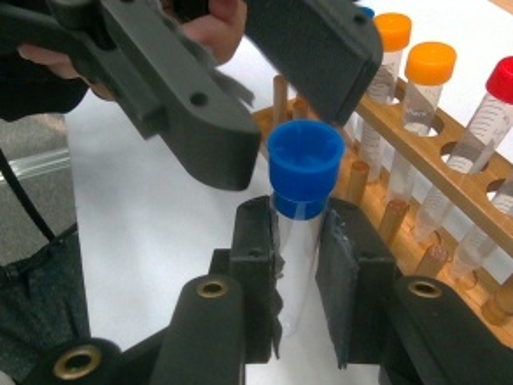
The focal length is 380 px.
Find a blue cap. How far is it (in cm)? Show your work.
Location: (303, 144)
Edge pixels: (306, 119), (306, 219)
Apparent span = 219 - 119 = 100 px
Physical span ~ 2.1 cm
Depth = focal length * physical span / apparent span = 380 * 2.1 / 100 = 8.0 cm
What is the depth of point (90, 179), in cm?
30.6
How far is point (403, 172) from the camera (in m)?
0.22
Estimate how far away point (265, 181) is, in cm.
29.7
